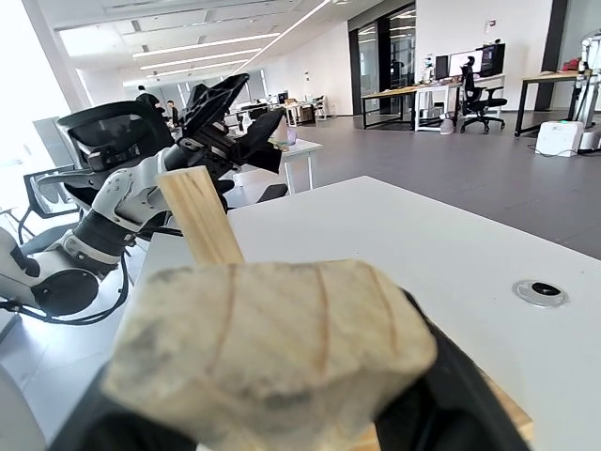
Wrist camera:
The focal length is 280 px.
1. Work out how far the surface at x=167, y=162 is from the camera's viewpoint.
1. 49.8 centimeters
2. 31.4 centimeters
2.
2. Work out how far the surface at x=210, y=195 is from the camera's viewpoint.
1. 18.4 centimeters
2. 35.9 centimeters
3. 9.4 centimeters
1.
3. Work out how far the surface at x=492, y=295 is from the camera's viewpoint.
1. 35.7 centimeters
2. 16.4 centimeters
1.
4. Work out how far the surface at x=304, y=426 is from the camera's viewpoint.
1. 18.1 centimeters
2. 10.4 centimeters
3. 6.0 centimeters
3.
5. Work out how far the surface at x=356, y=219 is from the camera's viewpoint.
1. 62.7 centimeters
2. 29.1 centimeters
1.
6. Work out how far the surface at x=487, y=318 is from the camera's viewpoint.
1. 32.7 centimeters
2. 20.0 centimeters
1.
